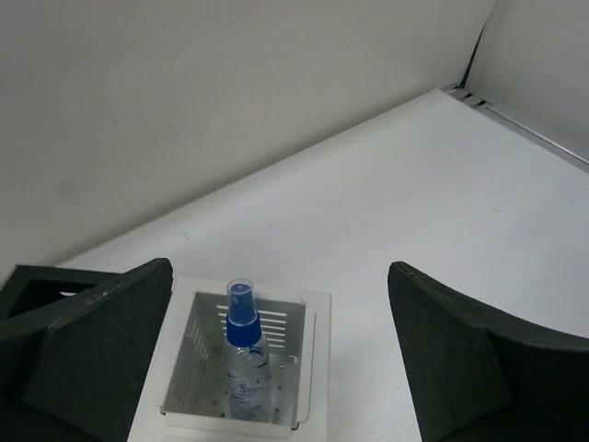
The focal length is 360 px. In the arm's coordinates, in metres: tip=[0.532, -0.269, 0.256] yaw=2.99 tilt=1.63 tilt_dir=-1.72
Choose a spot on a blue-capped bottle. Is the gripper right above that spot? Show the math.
Blue-capped bottle: at (246, 347)
Spot straight below the gripper: (275, 409)
Error right in the image ≈ -0.020 m
Error up in the image ≈ 0.009 m
Image right, in the arm's axes = (cos(yaw), sin(yaw)) = (cos(2.99), sin(2.99)) = (-0.989, 0.151)
Image up, in the arm's axes = (-sin(yaw), cos(yaw)) = (-0.151, -0.989)
Move = error right × image right + error up × image up = -0.020 × (-0.989, 0.151) + 0.009 × (-0.151, -0.989) = (0.018, -0.012) m
New position = tip + move = (0.532, -0.269) + (0.018, -0.012) = (0.550, -0.281) m
Length of the move = √(0.018² + (-0.012)²) = 0.022 m
Lined up (within 0.02 m)? 0.022 ≥ 0.02, so no
